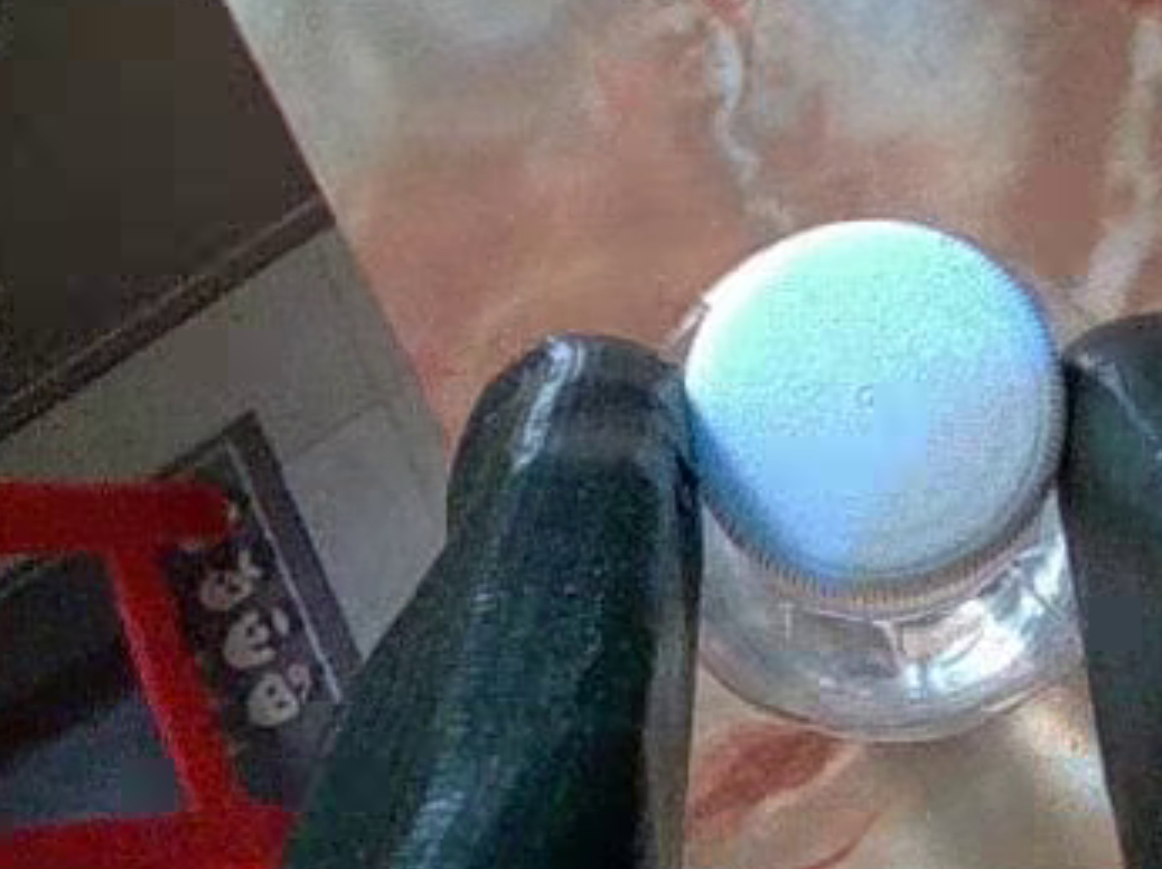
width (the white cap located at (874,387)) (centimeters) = 2.6
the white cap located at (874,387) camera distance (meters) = 0.097
